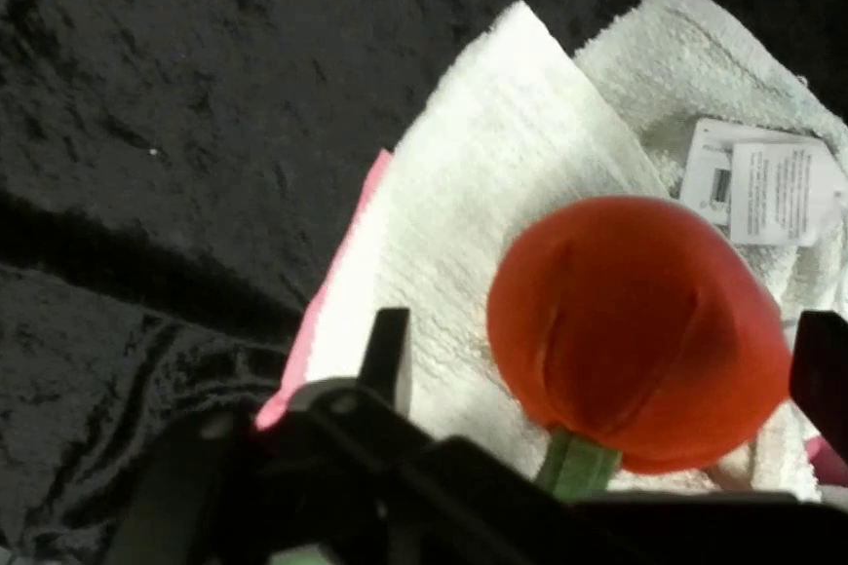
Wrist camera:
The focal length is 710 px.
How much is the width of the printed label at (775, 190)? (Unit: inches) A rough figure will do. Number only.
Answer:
2
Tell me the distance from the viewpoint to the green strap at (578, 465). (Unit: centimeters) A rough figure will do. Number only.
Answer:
19
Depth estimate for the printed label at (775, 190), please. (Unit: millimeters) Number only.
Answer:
231
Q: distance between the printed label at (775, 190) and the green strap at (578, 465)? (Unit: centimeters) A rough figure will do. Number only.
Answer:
11
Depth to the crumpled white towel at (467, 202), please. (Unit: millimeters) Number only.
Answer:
234
